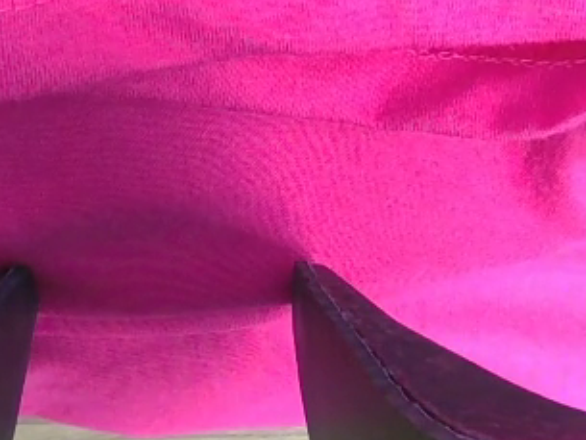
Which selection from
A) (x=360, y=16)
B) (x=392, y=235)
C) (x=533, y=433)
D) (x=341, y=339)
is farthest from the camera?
(x=392, y=235)

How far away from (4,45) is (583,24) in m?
0.096

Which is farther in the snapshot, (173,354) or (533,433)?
(173,354)

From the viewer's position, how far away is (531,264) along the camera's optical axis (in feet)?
0.586

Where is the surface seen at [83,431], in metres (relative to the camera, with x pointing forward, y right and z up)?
(0.174, -0.049, -0.050)

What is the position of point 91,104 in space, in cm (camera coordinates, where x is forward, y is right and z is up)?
(12.7, -3.5, 2.0)

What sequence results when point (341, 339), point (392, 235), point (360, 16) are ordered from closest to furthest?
point (341, 339), point (360, 16), point (392, 235)

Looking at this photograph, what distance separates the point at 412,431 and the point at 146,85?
0.256 ft

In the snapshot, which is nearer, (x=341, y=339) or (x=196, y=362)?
(x=341, y=339)

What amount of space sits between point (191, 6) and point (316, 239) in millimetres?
57

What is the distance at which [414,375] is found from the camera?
0.297 feet

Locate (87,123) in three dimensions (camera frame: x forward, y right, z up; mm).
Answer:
(129, -36, 17)

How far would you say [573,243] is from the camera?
17.5cm

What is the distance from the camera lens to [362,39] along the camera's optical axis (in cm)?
12.8

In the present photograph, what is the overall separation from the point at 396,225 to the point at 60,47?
7.6 cm

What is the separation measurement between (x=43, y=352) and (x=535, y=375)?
124 millimetres

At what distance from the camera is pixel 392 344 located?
101 mm

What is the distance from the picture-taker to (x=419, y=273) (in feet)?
0.544

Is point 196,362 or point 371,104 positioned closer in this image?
point 371,104

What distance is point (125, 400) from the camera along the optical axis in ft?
0.546

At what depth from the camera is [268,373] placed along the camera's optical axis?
0.564 ft

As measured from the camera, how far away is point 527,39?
135mm

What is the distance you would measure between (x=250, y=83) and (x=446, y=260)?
0.201ft
